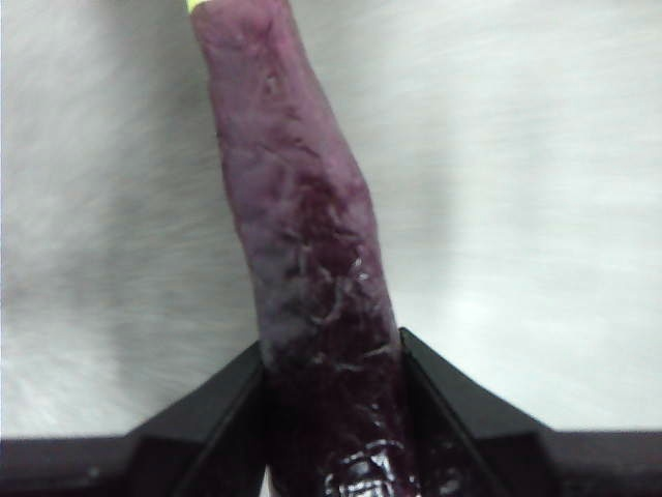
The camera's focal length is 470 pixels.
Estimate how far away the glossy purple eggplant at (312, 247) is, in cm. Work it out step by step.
Physical size ≈ 2.9 cm
Endpoints: (246, 260), (377, 236)
Apparent size = √((377 - 246)² + (260 - 236)²) = 133 px
Depth = focal length × physical size / apparent size = 470 × 2.9 / 133 = 10.2 cm
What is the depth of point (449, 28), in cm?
16.6
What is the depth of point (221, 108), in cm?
10.1
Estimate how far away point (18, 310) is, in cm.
14.1
